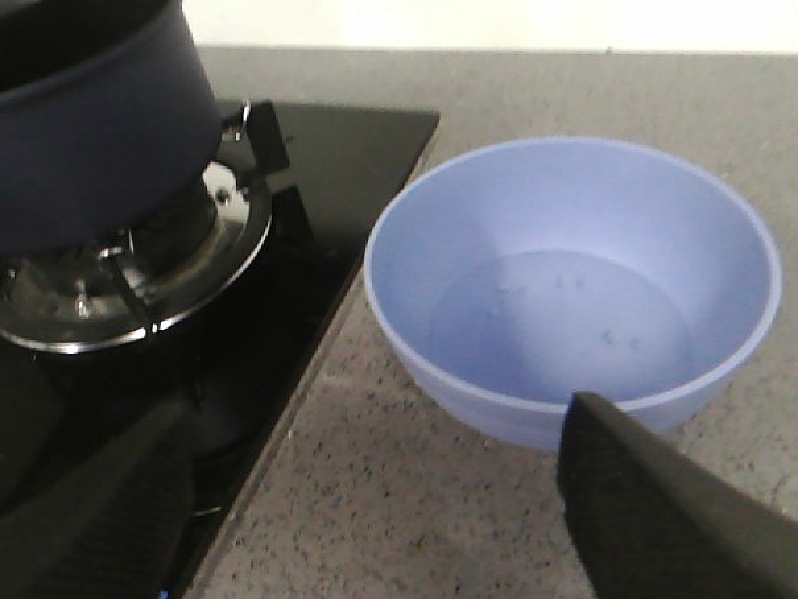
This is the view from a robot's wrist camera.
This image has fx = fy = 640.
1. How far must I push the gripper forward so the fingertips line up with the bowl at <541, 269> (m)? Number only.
0.198
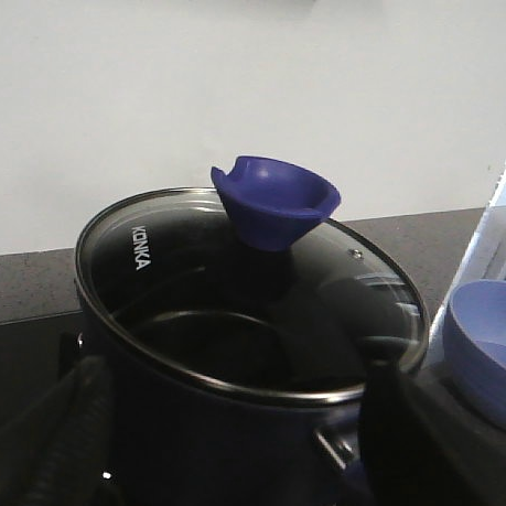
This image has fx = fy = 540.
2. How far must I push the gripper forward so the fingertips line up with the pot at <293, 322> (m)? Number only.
0.113
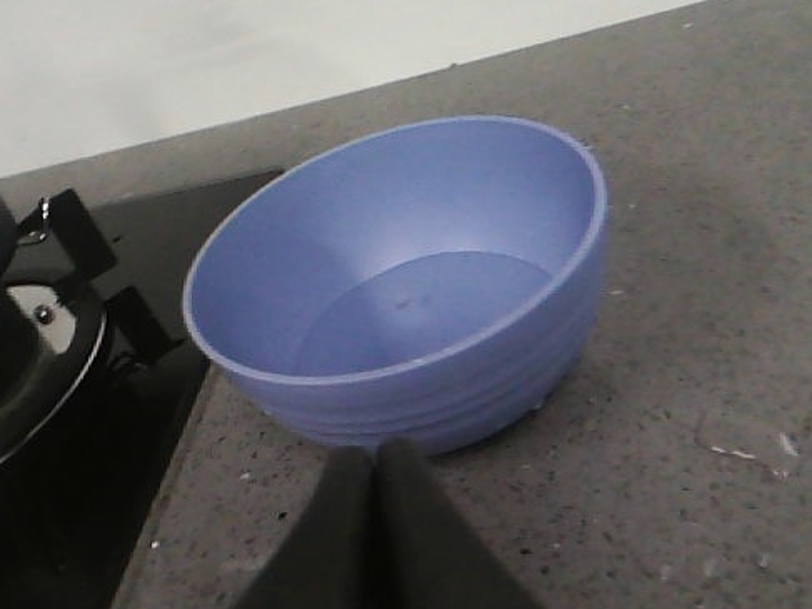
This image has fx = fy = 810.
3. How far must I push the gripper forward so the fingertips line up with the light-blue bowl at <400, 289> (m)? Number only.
0.227
